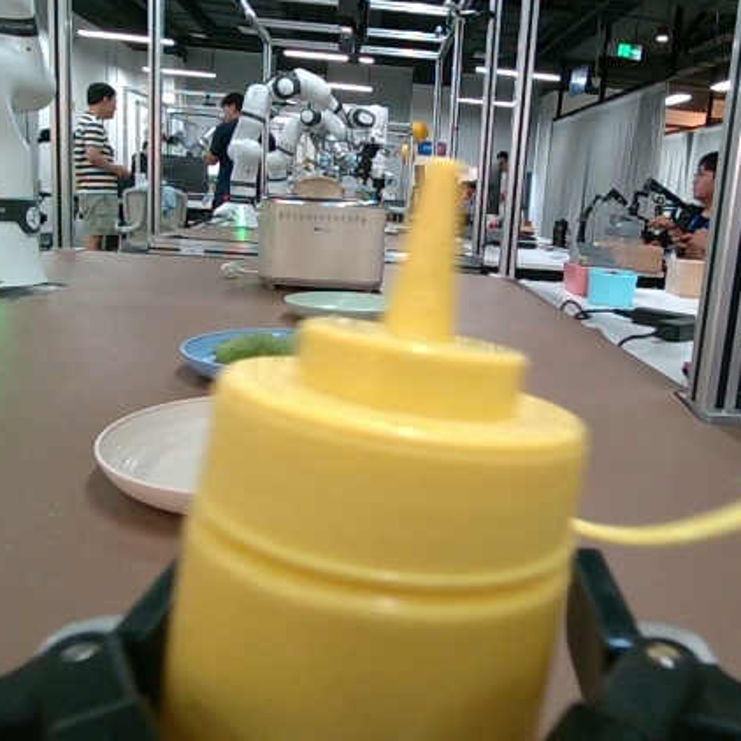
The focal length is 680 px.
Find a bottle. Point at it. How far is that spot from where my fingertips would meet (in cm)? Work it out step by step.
Where the fingertips would meet: at (400, 569), depth ≈ 16.4 cm
Bottle: at (378, 531), depth ≈ 9.2 cm
Ahead = object depth - fingertip depth = 9.2 - 16.4 = -7.2 cm
Right of the fingertips ≈ 0.2 cm
Down from the fingertips ≈ -3.2 cm
Total distance = sqrt(ahead^2 + right^2 + down^2) = sqrt((-7.2)^2 + 0.2^2 + (-3.2)^2) = 7.9 cm
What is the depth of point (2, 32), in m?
1.036
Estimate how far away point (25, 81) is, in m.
1.064
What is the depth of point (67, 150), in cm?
173.3
